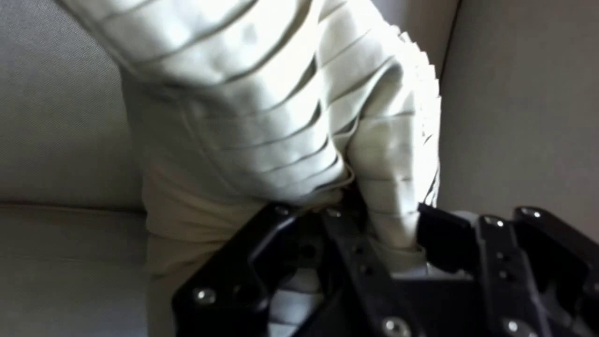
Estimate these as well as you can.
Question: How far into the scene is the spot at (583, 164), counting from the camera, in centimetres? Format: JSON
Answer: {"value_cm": 39.1}

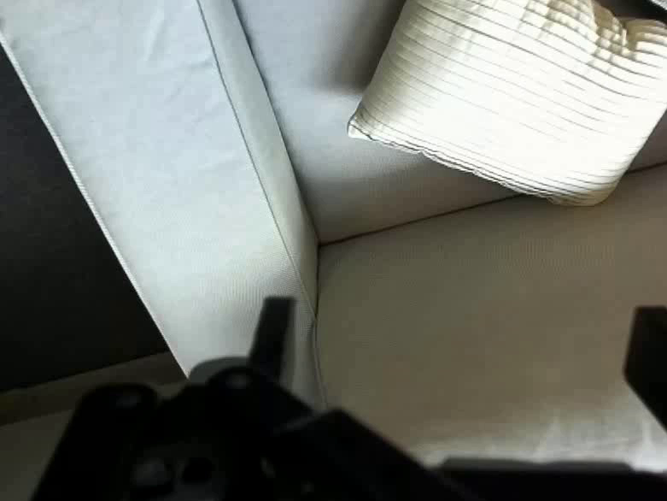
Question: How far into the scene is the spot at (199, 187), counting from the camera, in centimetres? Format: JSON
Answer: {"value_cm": 83.3}

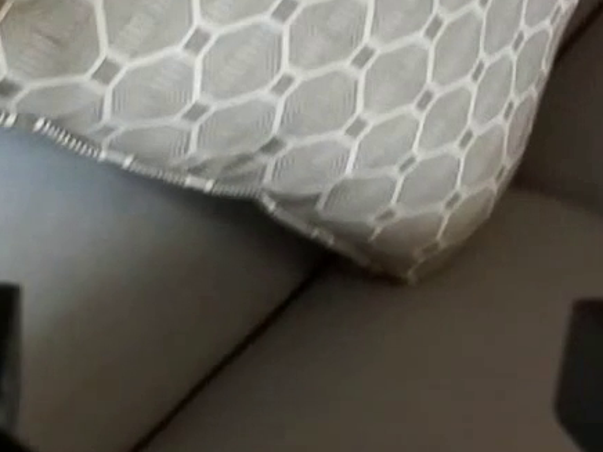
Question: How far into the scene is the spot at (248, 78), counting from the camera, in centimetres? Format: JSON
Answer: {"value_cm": 51.8}

